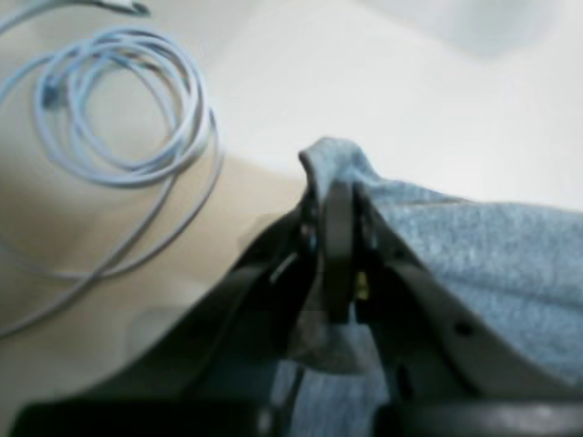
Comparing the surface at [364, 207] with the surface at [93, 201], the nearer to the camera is the surface at [364, 207].
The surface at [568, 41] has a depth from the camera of 17.6 centimetres.
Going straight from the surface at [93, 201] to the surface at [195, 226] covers 6.8 centimetres.
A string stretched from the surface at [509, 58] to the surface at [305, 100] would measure 12.4 centimetres.
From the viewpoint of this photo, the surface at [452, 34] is 19.1 centimetres away.
